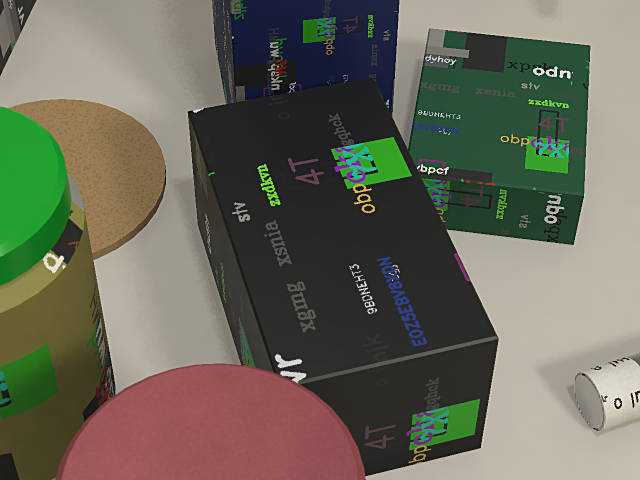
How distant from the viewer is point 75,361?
16.34 inches

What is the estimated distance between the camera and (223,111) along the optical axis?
48.1cm

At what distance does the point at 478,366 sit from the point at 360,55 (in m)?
0.143

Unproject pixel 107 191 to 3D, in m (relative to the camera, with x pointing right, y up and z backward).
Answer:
(-0.084, 0.019, -0.534)

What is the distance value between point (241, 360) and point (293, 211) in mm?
62

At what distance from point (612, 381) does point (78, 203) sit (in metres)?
0.186

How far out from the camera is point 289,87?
51.2 cm

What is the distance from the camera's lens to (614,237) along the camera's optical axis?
0.524 m

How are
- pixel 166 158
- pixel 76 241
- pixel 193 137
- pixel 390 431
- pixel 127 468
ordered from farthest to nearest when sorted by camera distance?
pixel 166 158 → pixel 193 137 → pixel 390 431 → pixel 76 241 → pixel 127 468

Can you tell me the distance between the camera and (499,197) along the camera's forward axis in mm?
508

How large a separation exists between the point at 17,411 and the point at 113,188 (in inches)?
5.75

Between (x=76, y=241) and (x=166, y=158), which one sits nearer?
(x=76, y=241)

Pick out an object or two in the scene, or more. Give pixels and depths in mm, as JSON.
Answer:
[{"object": "box", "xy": [503, 133], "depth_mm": 522}]

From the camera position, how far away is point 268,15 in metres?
0.485

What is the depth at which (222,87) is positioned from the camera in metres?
0.583

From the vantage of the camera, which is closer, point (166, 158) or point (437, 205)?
point (437, 205)

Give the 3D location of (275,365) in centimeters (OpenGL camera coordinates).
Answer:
(-1.3, -3.8, -40.4)

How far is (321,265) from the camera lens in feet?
1.415
